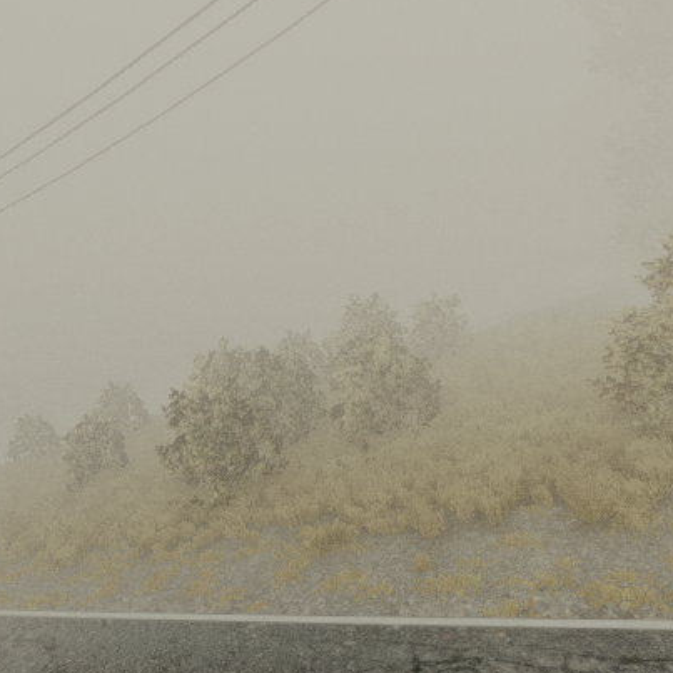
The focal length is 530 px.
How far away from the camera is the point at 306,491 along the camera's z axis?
42.1 feet

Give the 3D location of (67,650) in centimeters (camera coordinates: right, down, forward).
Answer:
(-430, 503, 782)

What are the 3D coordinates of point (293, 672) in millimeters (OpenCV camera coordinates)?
(-552, 4111, 6291)

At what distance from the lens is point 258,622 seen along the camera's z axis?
757 cm

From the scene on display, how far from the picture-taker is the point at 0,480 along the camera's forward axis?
74.5 ft

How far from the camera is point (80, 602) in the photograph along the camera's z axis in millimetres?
9736

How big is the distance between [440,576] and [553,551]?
1.65 metres

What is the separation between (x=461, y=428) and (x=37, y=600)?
428 inches

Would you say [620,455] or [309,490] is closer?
[620,455]

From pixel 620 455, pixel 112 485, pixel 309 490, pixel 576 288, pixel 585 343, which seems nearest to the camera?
pixel 620 455

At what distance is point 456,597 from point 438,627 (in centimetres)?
84

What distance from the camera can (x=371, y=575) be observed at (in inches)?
332

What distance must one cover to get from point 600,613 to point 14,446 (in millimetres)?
28055

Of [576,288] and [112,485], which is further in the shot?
[576,288]

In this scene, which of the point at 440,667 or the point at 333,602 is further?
the point at 333,602

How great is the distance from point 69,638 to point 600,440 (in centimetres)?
1039

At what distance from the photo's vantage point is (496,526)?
29.7 ft

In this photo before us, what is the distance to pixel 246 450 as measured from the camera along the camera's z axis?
13158 millimetres

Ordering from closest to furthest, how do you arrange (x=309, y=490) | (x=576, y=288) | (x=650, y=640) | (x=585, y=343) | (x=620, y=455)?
(x=650, y=640) → (x=620, y=455) → (x=309, y=490) → (x=585, y=343) → (x=576, y=288)
